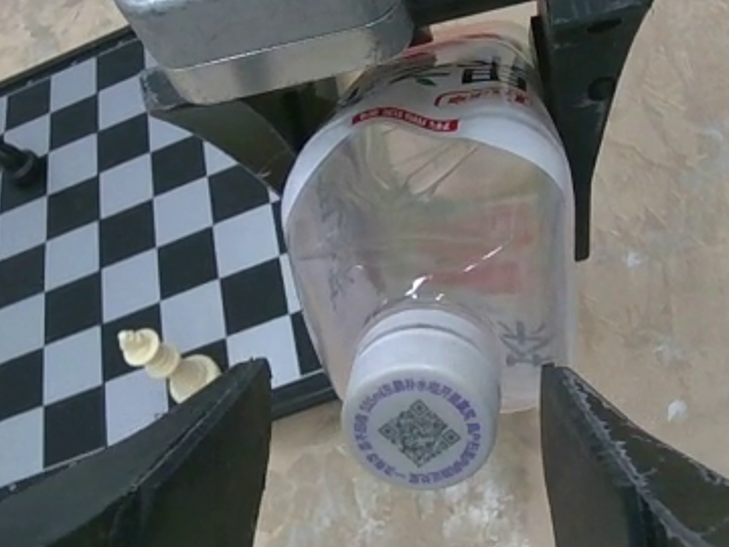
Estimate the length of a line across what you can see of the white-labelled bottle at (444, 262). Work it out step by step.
True size ≈ 7.0 cm
Edges: (303, 307), (573, 222)
Apparent size = √((573 - 303)² + (307 - 222)²) = 283 px
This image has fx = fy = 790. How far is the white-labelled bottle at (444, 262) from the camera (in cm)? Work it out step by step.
Depth = focal length · true size / apparent size = 790 · 7.0 / 283 = 19.5 cm
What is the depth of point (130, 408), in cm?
39.7
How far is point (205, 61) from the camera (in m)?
0.126
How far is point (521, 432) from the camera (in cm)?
35.9
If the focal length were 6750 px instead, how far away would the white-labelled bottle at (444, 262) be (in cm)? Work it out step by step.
Depth = focal length · true size / apparent size = 6750 · 7.0 / 283 = 167.0 cm
